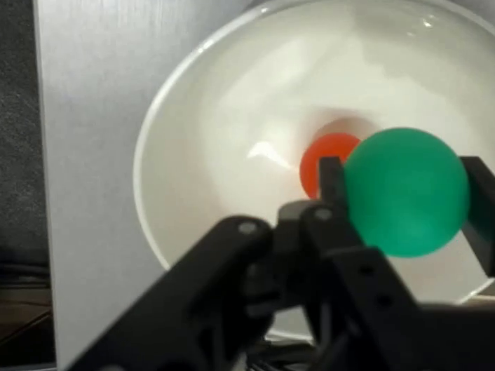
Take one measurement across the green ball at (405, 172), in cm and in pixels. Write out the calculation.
Real size ~ 4.0 cm
Edge pixels: (401, 127), (413, 256)
Size in pixels = sqrt((413 - 401)**2 + (256 - 127)**2) = 130 px
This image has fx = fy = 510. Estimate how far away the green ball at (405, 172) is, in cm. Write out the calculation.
Distance = focal length * real size / size in pixels = 510 * 4.0 / 130 = 15.7 cm
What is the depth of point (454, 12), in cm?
18.2
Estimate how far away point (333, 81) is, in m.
0.255
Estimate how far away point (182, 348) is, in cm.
8.6
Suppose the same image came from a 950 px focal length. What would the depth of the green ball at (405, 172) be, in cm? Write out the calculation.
Distance = focal length * real size / size in pixels = 950 * 4.0 / 130 = 29.2 cm
